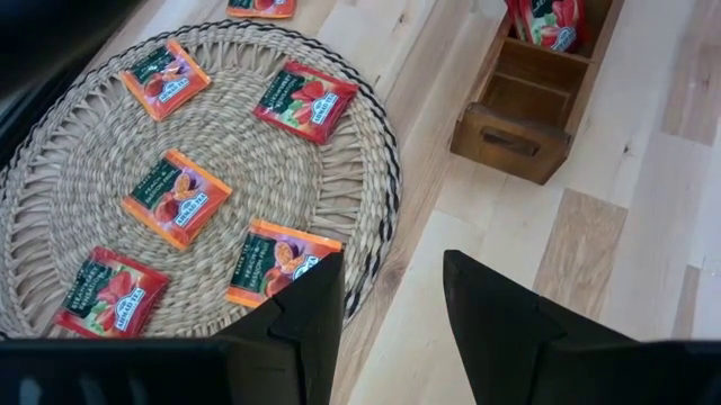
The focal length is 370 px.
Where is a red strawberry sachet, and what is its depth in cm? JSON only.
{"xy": [118, 287], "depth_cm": 28.5}
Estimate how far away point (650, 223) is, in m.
0.27
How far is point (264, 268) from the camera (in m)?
0.28
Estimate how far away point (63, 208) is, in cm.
32.3
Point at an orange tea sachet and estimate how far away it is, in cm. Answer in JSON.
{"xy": [174, 201], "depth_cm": 30.3}
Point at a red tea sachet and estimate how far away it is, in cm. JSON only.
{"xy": [306, 99], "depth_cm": 32.2}
